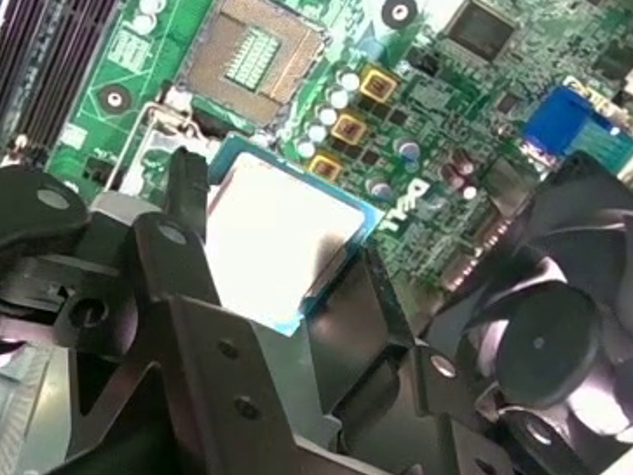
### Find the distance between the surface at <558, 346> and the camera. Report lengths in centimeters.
It's 20.0 cm away.

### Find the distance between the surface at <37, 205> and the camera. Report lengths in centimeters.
It's 10.0 cm away.

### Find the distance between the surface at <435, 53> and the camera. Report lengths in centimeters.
It's 26.0 cm away.

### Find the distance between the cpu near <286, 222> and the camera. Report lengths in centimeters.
It's 14.7 cm away.

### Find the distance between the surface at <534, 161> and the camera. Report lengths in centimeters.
It's 28.3 cm away.

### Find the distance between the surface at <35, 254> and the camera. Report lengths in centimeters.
It's 9.6 cm away.

